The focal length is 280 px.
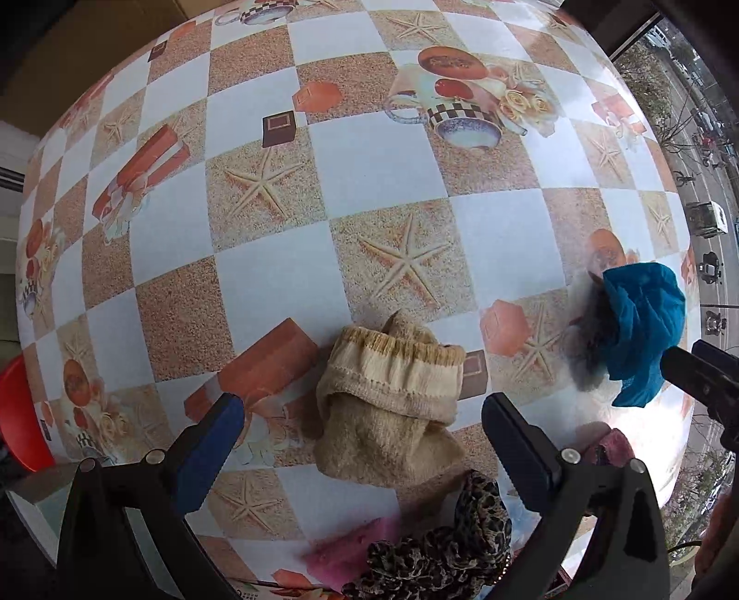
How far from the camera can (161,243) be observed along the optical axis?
0.14 meters

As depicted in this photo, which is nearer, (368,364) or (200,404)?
(368,364)

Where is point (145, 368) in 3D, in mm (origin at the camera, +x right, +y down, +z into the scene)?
(-138, 34, 140)

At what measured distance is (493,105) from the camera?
134 mm

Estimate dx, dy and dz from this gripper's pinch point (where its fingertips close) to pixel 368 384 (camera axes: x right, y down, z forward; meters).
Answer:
(0.002, -0.011, -0.034)

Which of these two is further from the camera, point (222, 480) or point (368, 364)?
point (222, 480)

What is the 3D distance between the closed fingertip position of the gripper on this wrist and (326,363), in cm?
2.3

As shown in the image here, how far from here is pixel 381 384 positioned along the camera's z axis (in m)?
0.10

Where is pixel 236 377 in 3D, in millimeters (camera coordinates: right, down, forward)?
(-68, 34, 140)

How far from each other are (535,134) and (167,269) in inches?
9.81

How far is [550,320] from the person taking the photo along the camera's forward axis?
140 mm

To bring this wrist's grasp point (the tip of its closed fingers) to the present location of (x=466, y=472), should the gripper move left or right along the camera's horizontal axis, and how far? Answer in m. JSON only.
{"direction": "right", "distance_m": 0.063}

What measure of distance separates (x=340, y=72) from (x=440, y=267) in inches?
5.63

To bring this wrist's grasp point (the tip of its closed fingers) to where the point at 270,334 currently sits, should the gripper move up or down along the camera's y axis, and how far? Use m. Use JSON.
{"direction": "up", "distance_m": 0.025}

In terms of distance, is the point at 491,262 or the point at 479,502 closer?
the point at 479,502

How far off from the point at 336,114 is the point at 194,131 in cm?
9.6

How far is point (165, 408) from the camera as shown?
141mm

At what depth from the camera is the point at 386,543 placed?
0.376 ft

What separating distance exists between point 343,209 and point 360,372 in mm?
84

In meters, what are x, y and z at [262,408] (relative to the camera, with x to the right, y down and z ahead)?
(-0.054, 0.050, 0.141)

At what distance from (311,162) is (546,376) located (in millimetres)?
183

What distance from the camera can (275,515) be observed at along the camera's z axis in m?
0.14

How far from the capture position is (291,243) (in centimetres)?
13.8

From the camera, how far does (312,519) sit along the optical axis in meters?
0.14

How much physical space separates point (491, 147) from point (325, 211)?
0.11 m
